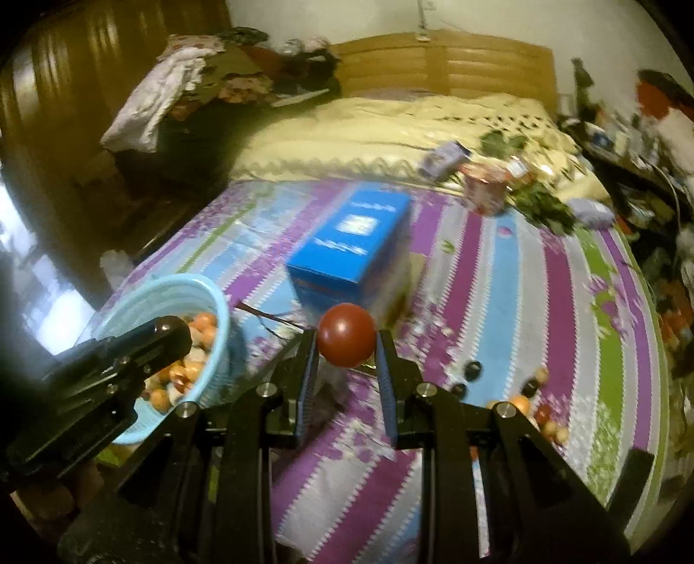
<question>How far is the red fruit at <345, 341> from the spot at pixel <547, 263>?</question>
<answer>The 3D distance between the red fruit at <345, 341> and the spot at pixel <547, 263> comes to 20.7 inches.</answer>
